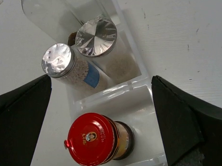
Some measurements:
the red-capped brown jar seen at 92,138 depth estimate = 9.3 inches
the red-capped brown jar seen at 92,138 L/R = Left
